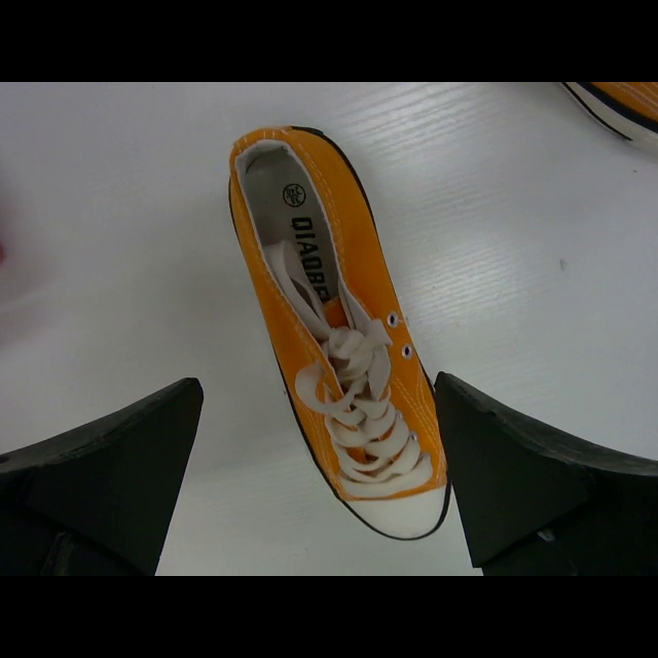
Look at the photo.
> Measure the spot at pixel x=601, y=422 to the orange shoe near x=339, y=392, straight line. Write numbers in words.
Twenty centimetres
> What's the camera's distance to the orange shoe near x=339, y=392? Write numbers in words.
Eighteen centimetres
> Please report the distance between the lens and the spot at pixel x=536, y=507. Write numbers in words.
Eight centimetres
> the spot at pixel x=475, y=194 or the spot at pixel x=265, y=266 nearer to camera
The spot at pixel x=265, y=266
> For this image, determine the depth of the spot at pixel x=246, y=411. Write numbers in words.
Twenty-seven centimetres
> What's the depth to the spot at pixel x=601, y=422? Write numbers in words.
Twenty-six centimetres
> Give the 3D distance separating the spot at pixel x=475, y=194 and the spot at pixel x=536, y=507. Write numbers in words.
Eighteen centimetres
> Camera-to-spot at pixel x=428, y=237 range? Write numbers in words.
Twenty-two centimetres
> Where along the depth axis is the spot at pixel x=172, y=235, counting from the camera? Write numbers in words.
Twenty-two centimetres
